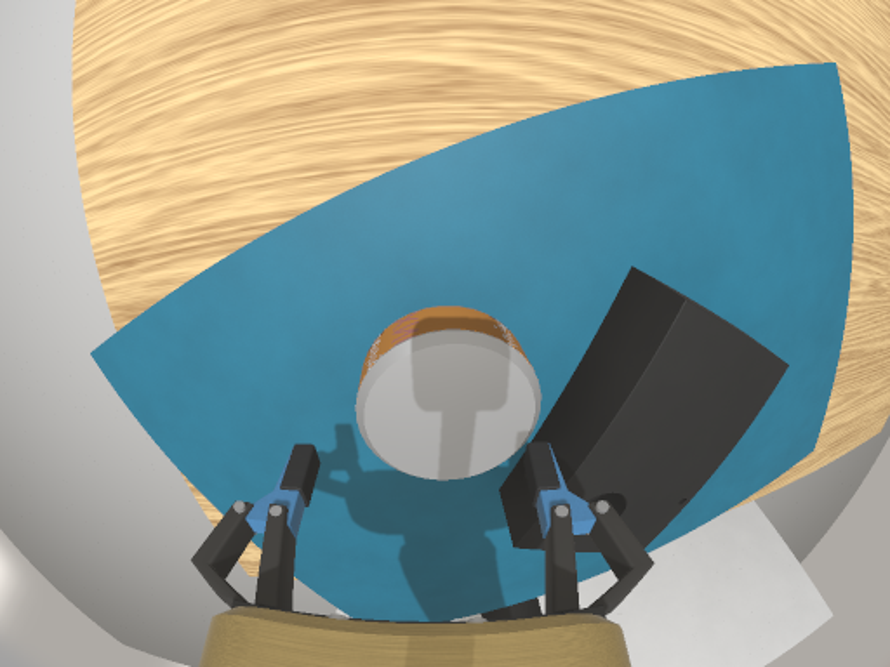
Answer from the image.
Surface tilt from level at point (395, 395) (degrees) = 0
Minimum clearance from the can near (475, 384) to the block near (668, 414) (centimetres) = 2.4
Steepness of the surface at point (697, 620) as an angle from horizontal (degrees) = 90
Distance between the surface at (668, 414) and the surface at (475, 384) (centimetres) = 9.7
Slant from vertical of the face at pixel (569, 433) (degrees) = 0
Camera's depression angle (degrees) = 64
